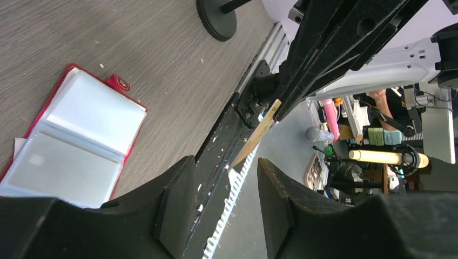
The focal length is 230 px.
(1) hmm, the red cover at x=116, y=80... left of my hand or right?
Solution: left
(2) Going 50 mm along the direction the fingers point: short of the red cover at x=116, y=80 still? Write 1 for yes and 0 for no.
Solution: 1
